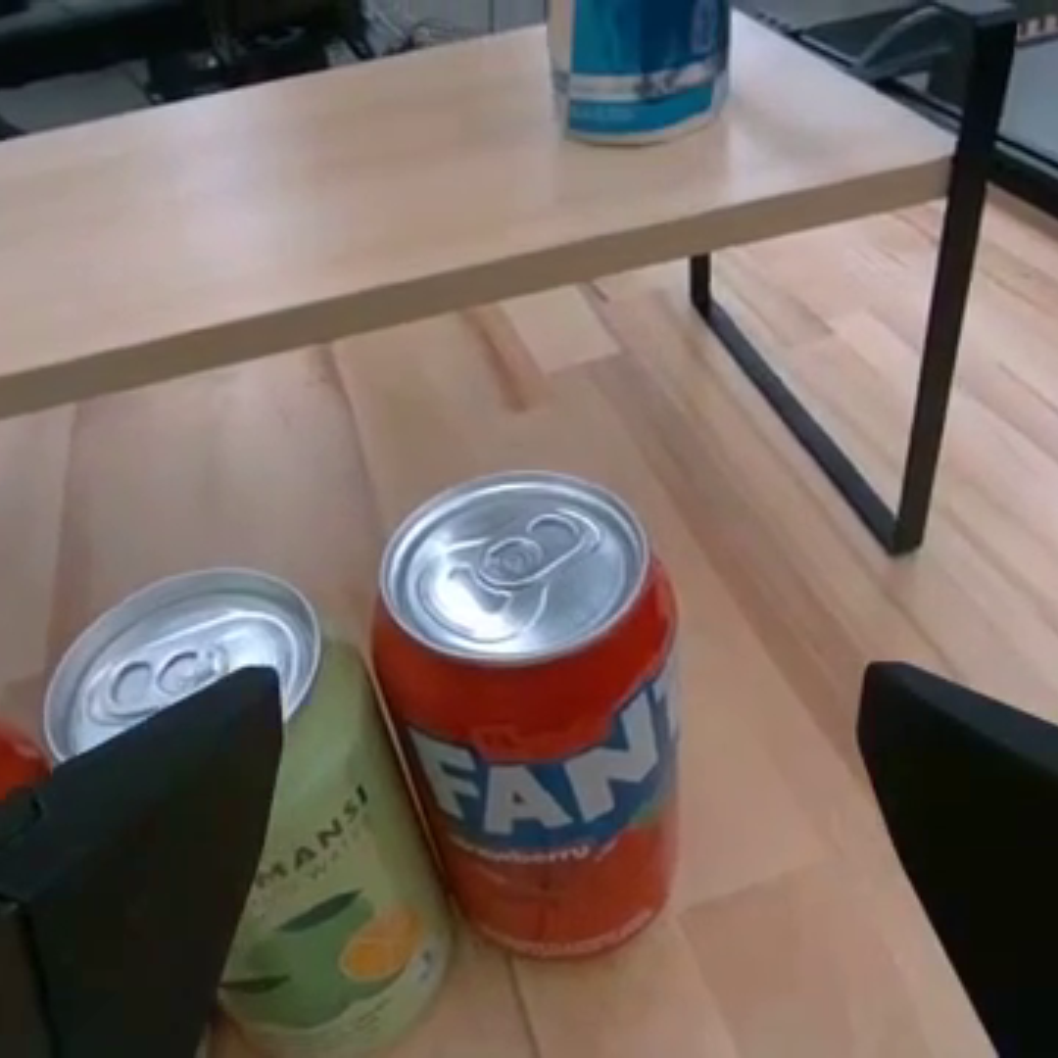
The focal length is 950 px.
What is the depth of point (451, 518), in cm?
21.0
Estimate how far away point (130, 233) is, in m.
0.289
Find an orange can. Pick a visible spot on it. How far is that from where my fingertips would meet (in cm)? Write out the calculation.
Where the fingertips would meet: at (586, 694), depth: about 10.9 cm
Orange can: at (530, 721), depth: about 18.0 cm
Forward = object depth - fingertip depth = 18.0 - 10.9 = 7.1 cm
Right of the fingertips: about -0.4 cm
Down from the fingertips: about 1.7 cm
Distance = sqrt(forward^2 + right^2 + down^2) = sqrt(7.1^2 + (-0.4)^2 + 1.7^2) = 7.3 cm
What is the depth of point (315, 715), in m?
0.180
